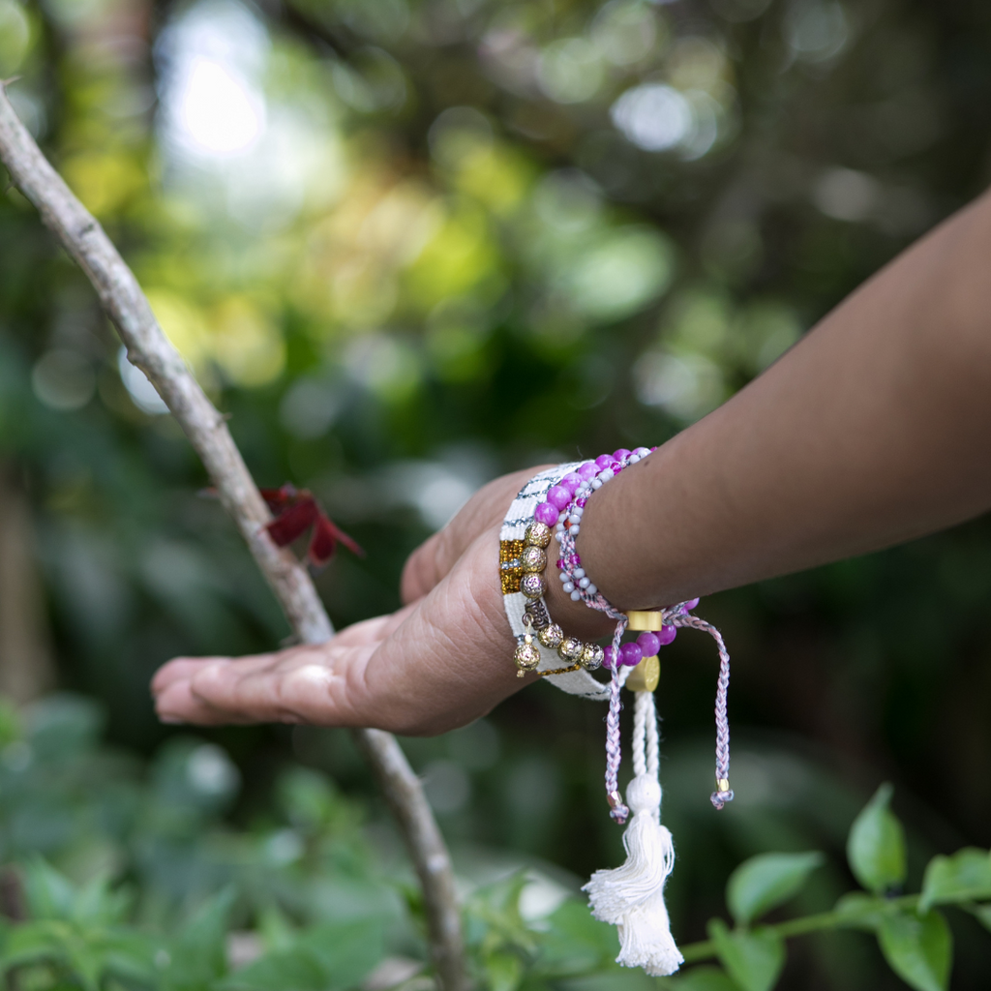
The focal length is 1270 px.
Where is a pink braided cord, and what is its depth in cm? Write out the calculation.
Pixel: (619, 678)
Edges: (578, 497), (717, 807)
Apparent size = √((717 - 578)² + (807 - 497)²) = 340 px
Real size ≈ 11.5 cm
Depth = focal length · real size / apparent size = 1270 · 11.5 / 340 = 43.0 cm
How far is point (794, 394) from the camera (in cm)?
36.4
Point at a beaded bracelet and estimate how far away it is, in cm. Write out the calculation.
Pixel: (626, 670)
Edges: (555, 471), (674, 972)
Apparent size = √((674 - 555)² + (972 - 471)²) = 515 px
Real size ≈ 17.6 cm
Depth = focal length · real size / apparent size = 1270 · 17.6 / 515 = 43.4 cm
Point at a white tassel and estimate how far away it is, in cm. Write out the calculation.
Pixel: (642, 864)
Edges: (639, 965), (644, 692)
Apparent size = √((644 - 639)² + (965 - 692)²) = 273 px
Real size ≈ 8.9 cm
Depth = focal length · real size / apparent size = 1270 · 8.9 / 273 = 41.4 cm
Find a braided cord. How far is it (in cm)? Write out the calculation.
Pixel: (720, 707)
Edges: (703, 620), (731, 800)
Apparent size = √((731 - 703)² + (800 - 620)²) = 182 px
Real size ≈ 6.2 cm
Depth = focal length · real size / apparent size = 1270 · 6.2 / 182 = 43.3 cm
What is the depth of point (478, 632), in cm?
44.5
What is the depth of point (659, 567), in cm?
40.4
